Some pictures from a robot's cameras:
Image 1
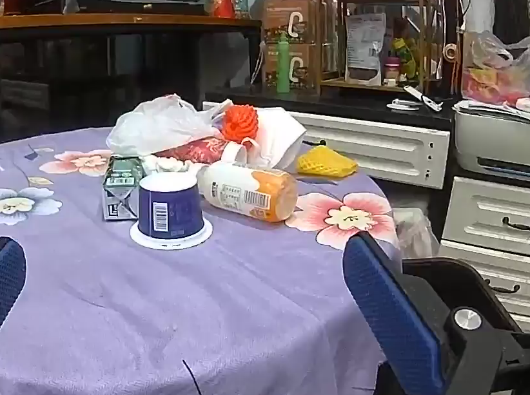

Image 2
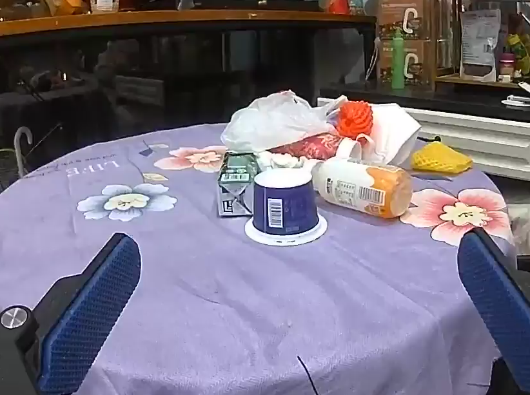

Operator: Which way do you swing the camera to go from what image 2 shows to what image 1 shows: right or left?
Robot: Right
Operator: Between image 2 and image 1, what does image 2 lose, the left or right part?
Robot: Right
